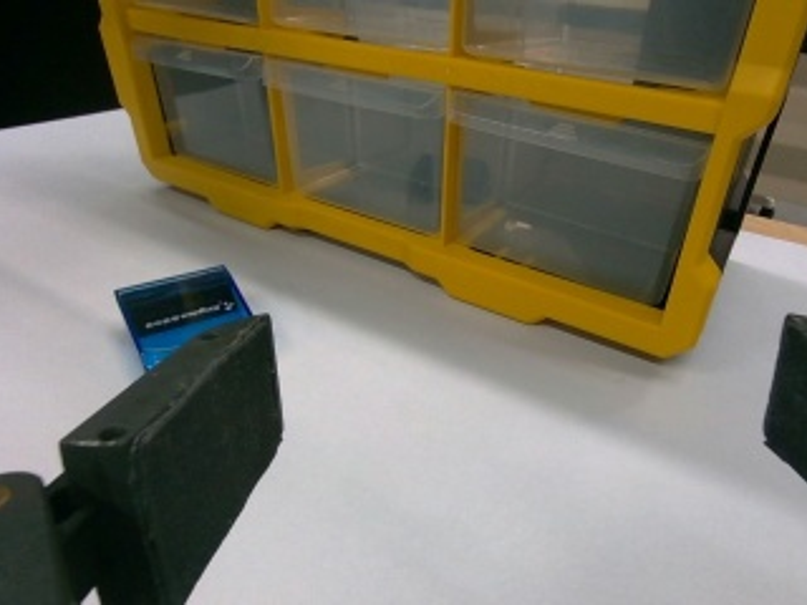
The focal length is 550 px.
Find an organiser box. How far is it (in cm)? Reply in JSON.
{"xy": [578, 182], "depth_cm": 25.1}
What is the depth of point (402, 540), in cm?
17.4
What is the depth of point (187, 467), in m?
0.07
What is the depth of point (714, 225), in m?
0.22
